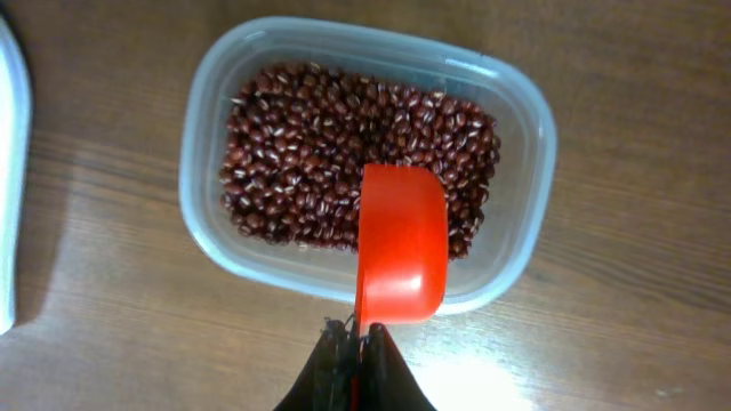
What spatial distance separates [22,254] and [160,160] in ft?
0.381

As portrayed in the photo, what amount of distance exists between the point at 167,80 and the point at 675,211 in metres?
0.335

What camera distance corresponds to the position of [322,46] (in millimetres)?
160

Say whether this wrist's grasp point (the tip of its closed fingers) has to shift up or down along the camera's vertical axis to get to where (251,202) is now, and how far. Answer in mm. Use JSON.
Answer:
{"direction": "up", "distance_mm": 36}

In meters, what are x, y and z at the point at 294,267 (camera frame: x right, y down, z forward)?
(-0.034, 0.032, 0.187)

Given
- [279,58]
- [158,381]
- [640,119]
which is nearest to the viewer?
[279,58]

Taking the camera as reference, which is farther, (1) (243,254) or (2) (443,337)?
(2) (443,337)

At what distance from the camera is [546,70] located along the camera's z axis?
22.7cm

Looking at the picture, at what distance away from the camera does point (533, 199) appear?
16.3 cm

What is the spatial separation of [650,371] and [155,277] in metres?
0.341

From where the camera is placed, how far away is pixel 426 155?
0.191 metres

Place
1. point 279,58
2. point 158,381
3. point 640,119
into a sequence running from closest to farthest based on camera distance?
point 279,58, point 640,119, point 158,381

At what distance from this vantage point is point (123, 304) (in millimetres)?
250

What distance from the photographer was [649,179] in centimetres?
23.5

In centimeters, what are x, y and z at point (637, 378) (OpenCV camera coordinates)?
(18.8, 11.9, 25.1)

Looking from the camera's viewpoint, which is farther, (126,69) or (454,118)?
(126,69)

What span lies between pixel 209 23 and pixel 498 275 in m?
0.221

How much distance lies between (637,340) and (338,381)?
0.271 meters

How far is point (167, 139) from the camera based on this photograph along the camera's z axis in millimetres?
236

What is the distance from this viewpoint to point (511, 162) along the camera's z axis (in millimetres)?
182

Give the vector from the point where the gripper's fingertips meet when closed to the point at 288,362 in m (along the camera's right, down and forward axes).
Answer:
(-0.050, 0.073, 0.158)

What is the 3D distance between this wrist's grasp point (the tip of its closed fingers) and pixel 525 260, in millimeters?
103

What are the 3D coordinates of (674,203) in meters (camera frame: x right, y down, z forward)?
(0.201, -0.001, 0.236)

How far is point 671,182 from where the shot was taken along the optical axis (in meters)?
0.235

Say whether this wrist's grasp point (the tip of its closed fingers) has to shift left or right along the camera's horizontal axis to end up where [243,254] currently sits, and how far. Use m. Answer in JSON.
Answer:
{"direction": "left", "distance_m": 0.057}

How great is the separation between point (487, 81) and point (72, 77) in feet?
0.818
